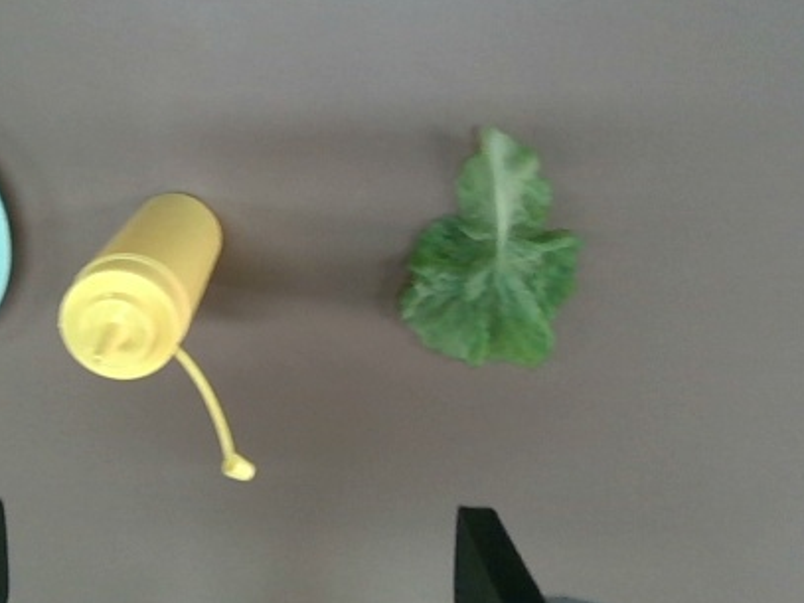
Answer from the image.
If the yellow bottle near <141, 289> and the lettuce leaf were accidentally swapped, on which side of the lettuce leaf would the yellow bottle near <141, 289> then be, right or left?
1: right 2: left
1
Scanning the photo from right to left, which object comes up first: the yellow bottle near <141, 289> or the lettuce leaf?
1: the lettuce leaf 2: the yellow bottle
1
